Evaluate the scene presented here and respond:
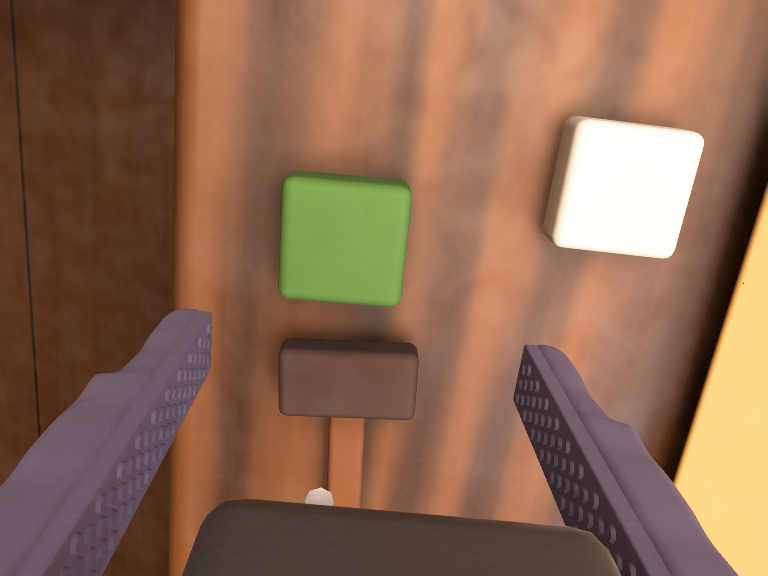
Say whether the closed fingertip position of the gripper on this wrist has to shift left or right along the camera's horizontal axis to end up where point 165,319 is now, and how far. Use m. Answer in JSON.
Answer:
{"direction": "left", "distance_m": 0.049}

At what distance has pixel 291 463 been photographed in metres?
0.335

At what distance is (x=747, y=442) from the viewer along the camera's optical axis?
0.310 m

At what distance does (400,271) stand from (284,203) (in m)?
0.057

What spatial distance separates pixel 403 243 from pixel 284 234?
2.00 inches

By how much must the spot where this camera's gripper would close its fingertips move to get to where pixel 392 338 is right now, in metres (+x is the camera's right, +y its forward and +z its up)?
(0.009, 0.145, -0.007)

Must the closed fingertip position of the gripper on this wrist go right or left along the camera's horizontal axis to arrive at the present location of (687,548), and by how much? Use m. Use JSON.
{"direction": "right", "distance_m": 0.051}

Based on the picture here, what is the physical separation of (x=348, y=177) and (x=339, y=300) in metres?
0.054

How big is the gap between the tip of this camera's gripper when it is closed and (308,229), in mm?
113

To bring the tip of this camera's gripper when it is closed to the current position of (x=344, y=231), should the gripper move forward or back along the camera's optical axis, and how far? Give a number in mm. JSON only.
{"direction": "forward", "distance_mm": 102}

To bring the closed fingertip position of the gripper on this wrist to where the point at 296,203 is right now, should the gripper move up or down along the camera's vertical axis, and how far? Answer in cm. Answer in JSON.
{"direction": "up", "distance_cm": 5.3}

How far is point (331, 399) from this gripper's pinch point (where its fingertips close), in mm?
135

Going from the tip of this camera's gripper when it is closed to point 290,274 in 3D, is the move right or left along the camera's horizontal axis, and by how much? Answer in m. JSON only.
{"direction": "left", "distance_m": 0.036}

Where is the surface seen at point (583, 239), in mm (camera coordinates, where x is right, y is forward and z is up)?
(86, 272, 21)

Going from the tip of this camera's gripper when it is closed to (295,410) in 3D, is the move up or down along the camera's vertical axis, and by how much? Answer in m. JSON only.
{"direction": "down", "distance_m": 0.039}

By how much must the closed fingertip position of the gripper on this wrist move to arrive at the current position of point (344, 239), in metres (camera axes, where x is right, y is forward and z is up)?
(-0.012, 0.103, 0.039)

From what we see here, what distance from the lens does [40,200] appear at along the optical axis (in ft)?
3.439

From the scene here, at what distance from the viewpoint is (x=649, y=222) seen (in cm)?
27.0

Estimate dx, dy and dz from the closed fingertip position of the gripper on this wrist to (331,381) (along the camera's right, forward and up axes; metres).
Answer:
(-0.020, 0.126, -0.025)

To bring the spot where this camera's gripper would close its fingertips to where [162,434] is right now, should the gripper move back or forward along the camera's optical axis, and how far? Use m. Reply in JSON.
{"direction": "back", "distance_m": 0.043}
